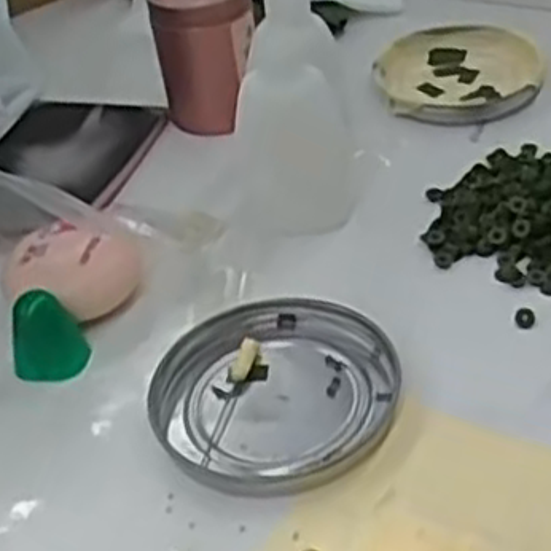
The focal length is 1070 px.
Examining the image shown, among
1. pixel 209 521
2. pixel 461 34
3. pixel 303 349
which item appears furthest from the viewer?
pixel 461 34

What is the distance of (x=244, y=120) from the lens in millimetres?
405

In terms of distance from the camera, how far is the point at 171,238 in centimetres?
38.9

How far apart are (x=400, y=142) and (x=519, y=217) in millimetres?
87

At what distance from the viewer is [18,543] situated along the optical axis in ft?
1.078

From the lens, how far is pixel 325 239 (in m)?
0.420

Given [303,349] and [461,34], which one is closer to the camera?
[303,349]

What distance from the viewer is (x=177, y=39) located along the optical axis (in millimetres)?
473

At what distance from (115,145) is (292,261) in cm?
12.1

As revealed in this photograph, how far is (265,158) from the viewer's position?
412 mm

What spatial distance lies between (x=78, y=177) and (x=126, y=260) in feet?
0.315

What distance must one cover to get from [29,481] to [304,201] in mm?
146

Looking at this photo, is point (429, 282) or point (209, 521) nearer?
point (209, 521)

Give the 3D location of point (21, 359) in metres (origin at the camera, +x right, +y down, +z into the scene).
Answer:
(-0.085, 0.028, 0.380)

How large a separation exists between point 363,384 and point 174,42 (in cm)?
19.6

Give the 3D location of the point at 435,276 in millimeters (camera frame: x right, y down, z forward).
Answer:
(60, 0, 400)

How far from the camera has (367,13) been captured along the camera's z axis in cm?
56.6

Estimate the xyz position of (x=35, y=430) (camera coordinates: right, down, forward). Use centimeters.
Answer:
(-7.8, 5.0, 36.7)

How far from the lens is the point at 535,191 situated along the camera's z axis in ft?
1.333

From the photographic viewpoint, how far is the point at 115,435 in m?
0.355

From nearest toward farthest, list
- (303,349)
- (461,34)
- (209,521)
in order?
(209,521) < (303,349) < (461,34)

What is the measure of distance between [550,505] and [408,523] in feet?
0.193
